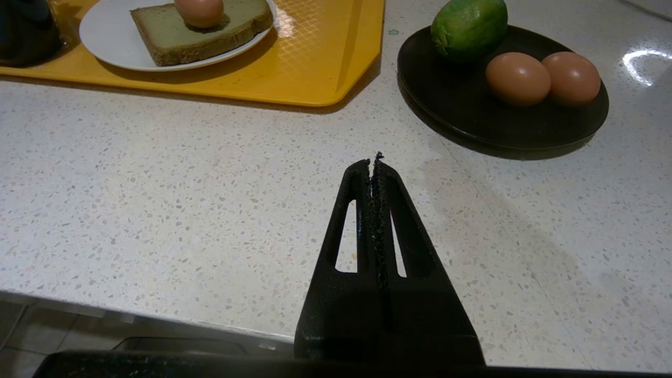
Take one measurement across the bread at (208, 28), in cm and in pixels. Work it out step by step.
Real span ≈ 12.9 cm
Opposite edges: (142, 39), (272, 18)
Span in pixels = √((272 - 142)² + (39 - 18)²) = 132 px
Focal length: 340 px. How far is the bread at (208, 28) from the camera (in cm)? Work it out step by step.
Depth = focal length × real span / span in pixels = 340 × 12.9 / 132 = 33.2 cm
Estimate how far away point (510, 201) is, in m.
0.261
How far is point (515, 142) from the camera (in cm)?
27.7
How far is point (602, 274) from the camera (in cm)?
23.0
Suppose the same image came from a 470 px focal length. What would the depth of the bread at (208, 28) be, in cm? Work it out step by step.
Depth = focal length × real span / span in pixels = 470 × 12.9 / 132 = 45.9 cm
